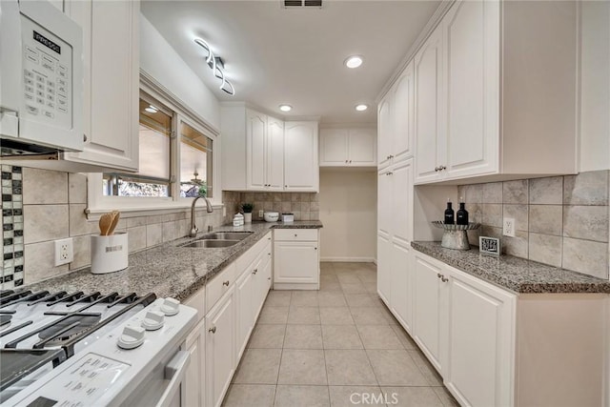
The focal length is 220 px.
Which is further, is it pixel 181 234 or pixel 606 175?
pixel 181 234

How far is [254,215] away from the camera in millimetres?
3635

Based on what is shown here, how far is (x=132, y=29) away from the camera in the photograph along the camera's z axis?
3.40 ft

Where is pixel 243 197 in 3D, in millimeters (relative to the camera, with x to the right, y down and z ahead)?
(-988, -92, 3611)

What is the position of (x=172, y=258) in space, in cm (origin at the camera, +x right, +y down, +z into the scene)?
(-75, 31, 126)

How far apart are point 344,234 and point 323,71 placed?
2.93 meters

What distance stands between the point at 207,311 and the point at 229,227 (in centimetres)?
176

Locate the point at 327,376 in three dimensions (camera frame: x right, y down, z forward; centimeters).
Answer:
(15, 119, 154)

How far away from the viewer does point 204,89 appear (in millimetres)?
2410

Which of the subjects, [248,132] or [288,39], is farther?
[248,132]

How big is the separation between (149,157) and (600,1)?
268 cm

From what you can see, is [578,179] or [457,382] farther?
[457,382]

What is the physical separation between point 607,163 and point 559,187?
18cm

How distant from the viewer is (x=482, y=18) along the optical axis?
1.14m

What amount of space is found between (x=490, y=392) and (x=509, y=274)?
553 millimetres

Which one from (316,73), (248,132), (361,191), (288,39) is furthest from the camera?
(361,191)

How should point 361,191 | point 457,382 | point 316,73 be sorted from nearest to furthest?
point 457,382, point 316,73, point 361,191

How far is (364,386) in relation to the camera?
1467 mm

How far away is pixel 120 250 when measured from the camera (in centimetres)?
104

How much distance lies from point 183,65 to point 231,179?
4.46 ft

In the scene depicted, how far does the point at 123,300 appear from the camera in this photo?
71 cm

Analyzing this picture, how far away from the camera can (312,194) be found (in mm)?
3729

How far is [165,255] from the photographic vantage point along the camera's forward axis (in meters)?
1.33
